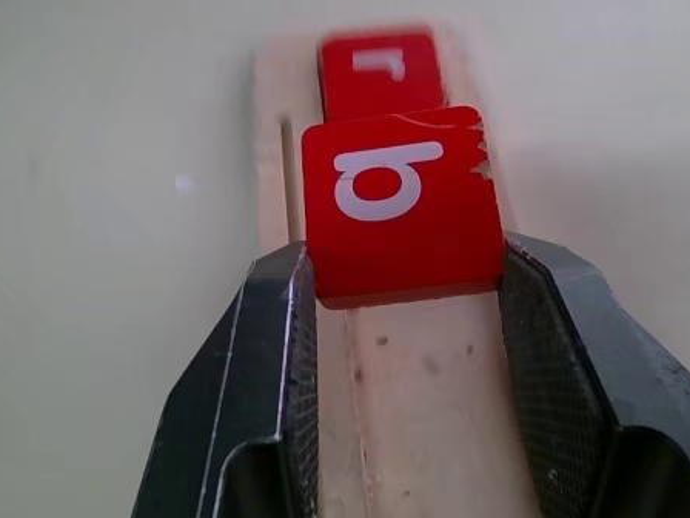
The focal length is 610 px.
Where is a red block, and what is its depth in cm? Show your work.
Position in the image: (402, 221)
Edges: (306, 219), (494, 195)
Apparent span = sqrt((494 - 306)^2 + (219 - 195)^2) = 190 px
Actual span ≈ 3.1 cm
Distance from the camera = focal length * actual span / apparent span = 610 * 3.1 / 190 = 10.0 cm
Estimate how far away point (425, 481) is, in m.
0.114
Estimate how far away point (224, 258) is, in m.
0.142
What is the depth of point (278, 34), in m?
0.178
